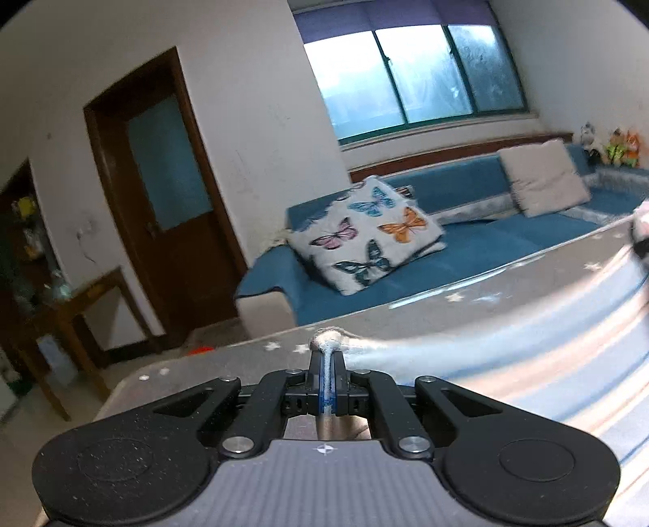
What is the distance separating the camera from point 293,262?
1.370 metres

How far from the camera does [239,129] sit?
5.341 ft

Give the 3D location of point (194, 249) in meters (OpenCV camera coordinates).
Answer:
(-0.958, -0.253, 2.037)

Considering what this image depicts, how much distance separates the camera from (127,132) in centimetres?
178.4

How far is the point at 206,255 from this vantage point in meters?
2.044

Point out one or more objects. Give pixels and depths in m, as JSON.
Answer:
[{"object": "butterfly cushion", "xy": [365, 235], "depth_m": 1.353}, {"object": "brown door", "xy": [162, 183], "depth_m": 1.987}, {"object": "grey star-patterned table", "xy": [507, 284], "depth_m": 0.367}, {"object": "beige cushion", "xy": [544, 183], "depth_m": 1.423}, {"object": "blue sofa", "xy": [467, 251], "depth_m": 1.275}]

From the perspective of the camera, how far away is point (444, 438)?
0.224 feet

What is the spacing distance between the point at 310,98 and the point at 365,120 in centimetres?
81.4

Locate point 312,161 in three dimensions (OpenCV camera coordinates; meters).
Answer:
(-0.082, -0.754, 1.739)

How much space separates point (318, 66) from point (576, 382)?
269.7 centimetres

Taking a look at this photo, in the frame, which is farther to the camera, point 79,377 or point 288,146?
point 79,377

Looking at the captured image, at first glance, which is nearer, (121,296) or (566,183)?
(566,183)

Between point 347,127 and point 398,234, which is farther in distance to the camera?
point 347,127

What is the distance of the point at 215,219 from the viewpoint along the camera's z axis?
195.7 centimetres

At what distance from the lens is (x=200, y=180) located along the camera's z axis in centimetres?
199.5

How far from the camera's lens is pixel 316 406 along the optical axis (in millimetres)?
99

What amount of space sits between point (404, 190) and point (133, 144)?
6.764ft

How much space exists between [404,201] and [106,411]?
1.468 m
